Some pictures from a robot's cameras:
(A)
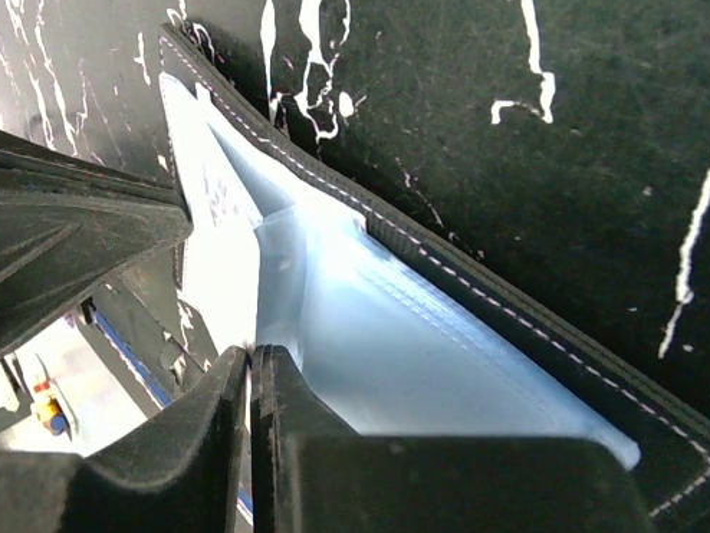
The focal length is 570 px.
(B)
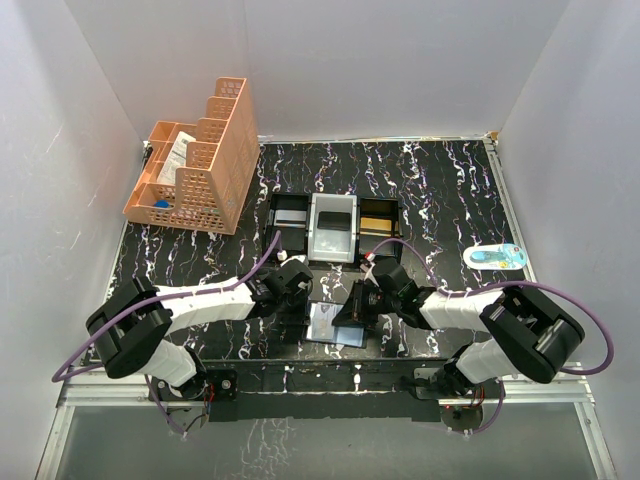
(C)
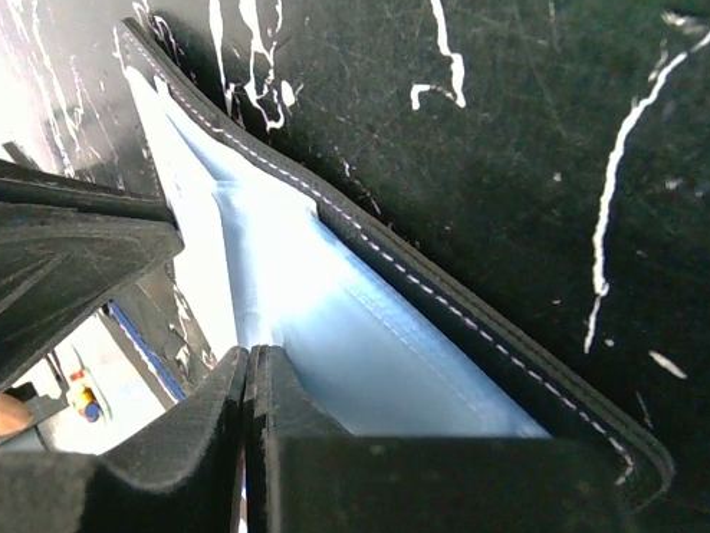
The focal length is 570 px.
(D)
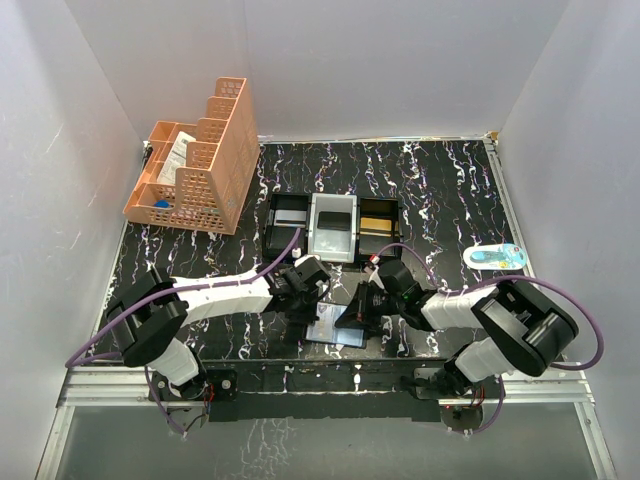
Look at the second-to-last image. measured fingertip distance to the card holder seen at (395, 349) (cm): 5.5
